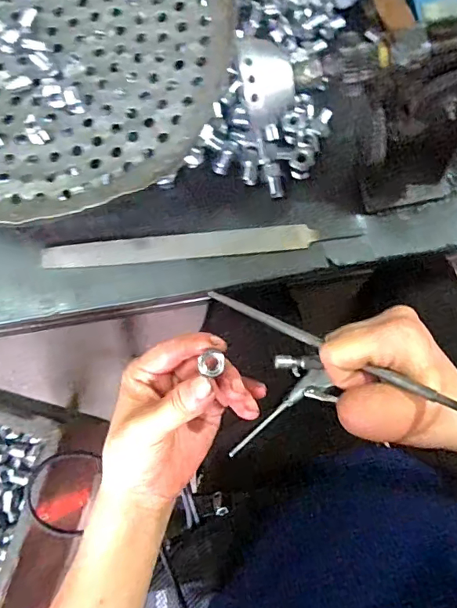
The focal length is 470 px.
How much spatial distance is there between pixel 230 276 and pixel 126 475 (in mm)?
225

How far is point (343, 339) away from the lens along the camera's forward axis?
0.256 meters

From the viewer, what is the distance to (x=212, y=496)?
51.2 cm

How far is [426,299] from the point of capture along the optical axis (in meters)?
0.570

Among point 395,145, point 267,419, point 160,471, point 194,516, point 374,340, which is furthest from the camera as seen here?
point 267,419

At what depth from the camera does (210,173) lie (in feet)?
1.498

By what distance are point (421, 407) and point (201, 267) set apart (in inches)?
10.83

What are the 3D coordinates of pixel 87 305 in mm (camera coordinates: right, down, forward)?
(-132, 2, 458)

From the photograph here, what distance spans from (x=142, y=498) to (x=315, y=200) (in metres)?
0.304

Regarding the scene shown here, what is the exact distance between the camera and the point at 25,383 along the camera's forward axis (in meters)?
1.007

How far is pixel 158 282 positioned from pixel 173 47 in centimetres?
21.7

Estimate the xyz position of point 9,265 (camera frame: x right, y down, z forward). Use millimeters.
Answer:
(-208, -37, 468)

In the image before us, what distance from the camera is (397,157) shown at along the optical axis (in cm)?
43.1

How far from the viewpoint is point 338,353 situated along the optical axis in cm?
25.3

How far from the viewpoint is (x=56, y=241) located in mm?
471

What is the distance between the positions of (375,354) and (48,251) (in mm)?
345

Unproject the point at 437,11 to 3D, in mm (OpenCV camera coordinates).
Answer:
(209, -291, 449)

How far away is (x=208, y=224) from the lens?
18.58 inches

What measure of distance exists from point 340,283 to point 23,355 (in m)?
0.693

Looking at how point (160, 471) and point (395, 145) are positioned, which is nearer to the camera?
point (160, 471)

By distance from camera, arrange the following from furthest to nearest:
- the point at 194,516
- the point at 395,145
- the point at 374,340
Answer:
the point at 194,516 > the point at 395,145 > the point at 374,340

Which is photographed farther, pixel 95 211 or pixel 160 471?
pixel 95 211
